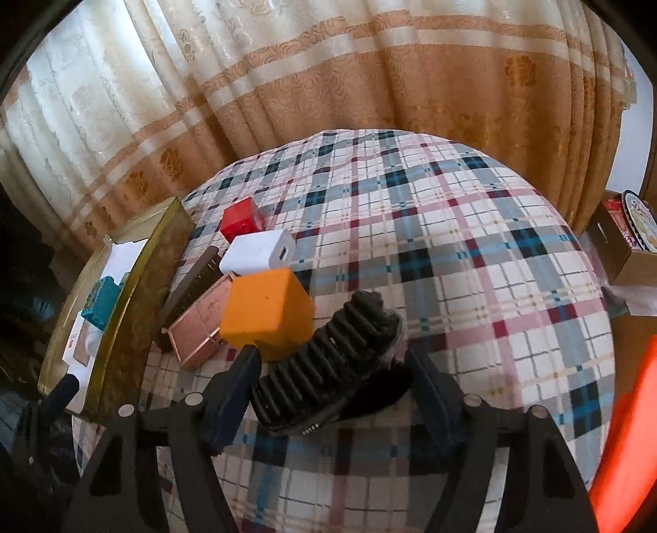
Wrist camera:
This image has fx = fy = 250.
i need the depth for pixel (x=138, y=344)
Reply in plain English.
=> 6.8 inches, roughly.
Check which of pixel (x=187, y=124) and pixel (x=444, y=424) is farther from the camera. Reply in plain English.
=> Looks like pixel (x=187, y=124).
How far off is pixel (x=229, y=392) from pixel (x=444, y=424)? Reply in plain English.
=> Approximately 2.9 inches.
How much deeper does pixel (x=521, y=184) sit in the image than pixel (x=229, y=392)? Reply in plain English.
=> Just about 3.1 inches.
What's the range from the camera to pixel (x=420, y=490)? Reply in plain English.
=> It's roughly 3.0 inches from the lens.
